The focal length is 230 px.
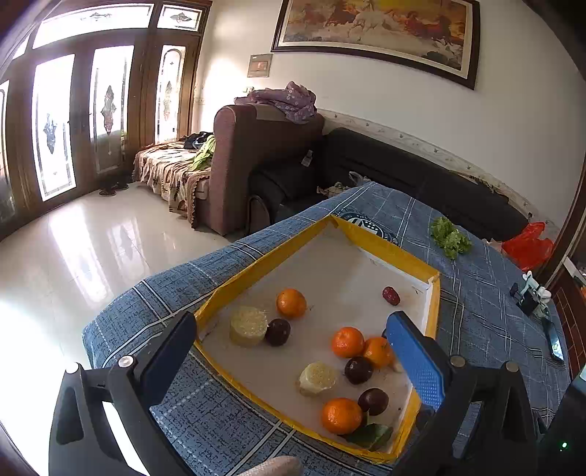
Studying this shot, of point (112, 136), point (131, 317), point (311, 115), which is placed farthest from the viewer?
point (112, 136)

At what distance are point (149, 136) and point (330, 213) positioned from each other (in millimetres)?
2904

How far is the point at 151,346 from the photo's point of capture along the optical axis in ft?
0.228

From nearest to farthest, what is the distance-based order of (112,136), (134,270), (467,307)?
(467,307) < (134,270) < (112,136)

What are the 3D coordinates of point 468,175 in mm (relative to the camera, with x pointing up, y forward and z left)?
(526, 1238, -1317)

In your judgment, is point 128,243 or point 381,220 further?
point 128,243

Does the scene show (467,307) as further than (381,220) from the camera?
No

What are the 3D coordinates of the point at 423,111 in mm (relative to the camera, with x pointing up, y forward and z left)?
(1025, 1267, -1001)

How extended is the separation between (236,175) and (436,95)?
1603 mm

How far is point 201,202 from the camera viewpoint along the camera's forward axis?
1530 mm

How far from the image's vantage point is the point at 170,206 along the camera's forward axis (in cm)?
167.9

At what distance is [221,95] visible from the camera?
2.275 metres

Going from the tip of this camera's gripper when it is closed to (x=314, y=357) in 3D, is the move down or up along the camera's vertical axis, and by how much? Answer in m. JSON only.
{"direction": "down", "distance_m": 0.082}

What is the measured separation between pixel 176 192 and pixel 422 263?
1786 millimetres

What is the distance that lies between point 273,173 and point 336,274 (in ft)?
3.764

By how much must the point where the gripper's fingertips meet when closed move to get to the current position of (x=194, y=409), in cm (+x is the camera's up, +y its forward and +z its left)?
(-10.2, 0.9, 8.1)

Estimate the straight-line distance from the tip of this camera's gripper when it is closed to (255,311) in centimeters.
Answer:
9.8

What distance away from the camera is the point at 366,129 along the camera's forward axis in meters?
1.589

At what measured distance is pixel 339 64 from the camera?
1.438 meters

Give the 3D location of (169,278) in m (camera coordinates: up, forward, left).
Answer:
(-0.039, 0.248, 0.151)

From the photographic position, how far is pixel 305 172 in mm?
1479

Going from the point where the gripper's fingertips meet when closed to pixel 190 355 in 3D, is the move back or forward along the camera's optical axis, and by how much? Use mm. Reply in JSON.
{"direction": "forward", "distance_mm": 50}

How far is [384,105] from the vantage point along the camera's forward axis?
142.5 cm

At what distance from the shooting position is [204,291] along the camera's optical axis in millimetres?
250

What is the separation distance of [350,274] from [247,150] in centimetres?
116.3

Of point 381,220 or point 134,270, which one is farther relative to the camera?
point 134,270

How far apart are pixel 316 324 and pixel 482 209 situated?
5.151 ft
